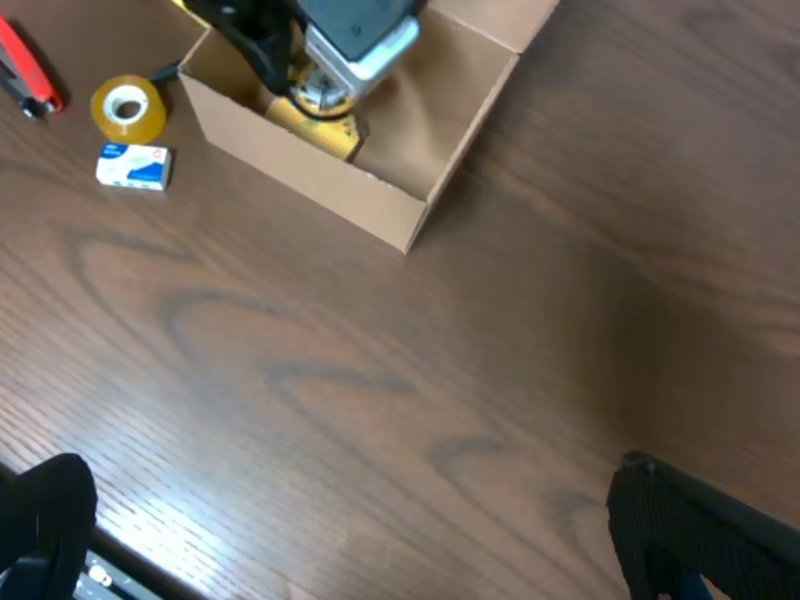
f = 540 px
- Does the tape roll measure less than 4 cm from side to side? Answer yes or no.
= no
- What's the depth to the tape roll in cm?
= 44.6
